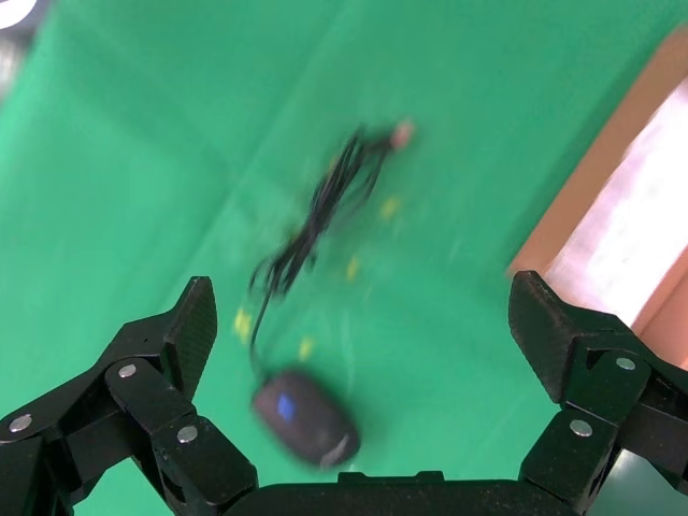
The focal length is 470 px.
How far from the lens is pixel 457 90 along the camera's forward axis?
36.6 centimetres

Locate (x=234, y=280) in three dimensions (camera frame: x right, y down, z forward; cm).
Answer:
(-8.5, 1.7, 36.3)

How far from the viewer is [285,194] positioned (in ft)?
1.167

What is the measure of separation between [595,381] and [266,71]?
30.6 cm

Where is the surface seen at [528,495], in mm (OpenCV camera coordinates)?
(27, 34, 68)

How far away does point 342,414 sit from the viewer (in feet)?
1.308

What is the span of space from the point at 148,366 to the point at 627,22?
44.9 cm

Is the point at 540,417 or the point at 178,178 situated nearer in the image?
the point at 178,178

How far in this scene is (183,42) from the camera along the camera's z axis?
31.9 cm

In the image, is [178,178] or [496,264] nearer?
[178,178]

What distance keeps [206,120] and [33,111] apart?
11.3cm

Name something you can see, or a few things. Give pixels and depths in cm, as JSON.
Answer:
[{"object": "mouse", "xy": [302, 418], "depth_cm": 38.1}]

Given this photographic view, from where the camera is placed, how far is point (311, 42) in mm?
336

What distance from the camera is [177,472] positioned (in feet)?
0.244

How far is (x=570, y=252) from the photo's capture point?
414 mm

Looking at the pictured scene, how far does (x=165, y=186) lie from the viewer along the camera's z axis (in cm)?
33.7

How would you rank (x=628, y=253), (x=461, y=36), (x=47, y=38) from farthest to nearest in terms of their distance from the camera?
(x=628, y=253), (x=461, y=36), (x=47, y=38)

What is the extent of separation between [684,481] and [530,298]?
5.6 centimetres
